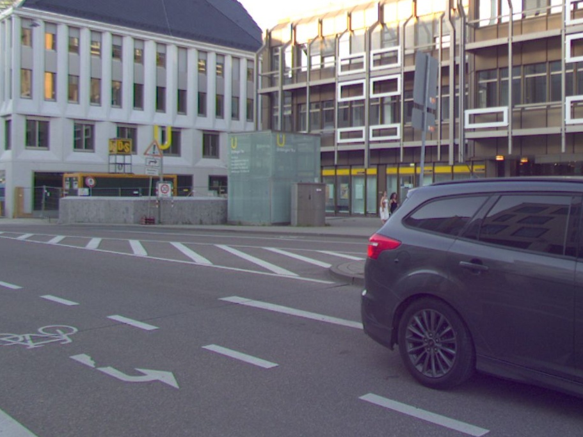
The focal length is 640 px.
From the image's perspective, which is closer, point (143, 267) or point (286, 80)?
point (143, 267)

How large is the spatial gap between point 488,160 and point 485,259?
89.3 feet

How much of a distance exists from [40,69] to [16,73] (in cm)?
141

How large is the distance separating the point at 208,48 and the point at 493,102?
2824 cm

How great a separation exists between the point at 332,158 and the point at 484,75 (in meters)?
12.5

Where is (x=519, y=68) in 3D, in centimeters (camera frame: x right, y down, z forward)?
(1025, -658, 2737)

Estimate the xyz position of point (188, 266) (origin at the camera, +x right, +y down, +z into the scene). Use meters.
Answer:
(-1.76, 0.81, 11.92)

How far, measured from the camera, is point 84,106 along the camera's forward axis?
154ft

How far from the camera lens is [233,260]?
43.0 ft

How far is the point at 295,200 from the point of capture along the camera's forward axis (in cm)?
2787

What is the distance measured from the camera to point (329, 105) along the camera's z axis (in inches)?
1620

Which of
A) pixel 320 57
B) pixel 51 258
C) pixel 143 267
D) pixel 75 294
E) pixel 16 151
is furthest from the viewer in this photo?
pixel 16 151

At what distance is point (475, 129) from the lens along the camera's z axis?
27.8 m

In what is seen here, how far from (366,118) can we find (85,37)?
22.3 meters

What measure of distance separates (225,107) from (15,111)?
15.4m

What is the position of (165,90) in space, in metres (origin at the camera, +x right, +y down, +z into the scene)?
(-9.35, -9.54, 50.76)

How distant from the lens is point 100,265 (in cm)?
1257

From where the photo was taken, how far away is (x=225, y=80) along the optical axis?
53.8 metres

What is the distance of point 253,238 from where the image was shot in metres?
21.3

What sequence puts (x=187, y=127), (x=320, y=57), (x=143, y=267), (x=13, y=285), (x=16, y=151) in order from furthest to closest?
(x=187, y=127) → (x=16, y=151) → (x=320, y=57) → (x=143, y=267) → (x=13, y=285)

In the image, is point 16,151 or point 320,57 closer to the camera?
point 320,57

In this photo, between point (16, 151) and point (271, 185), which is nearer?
point (271, 185)

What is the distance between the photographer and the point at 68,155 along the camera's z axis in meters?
46.8
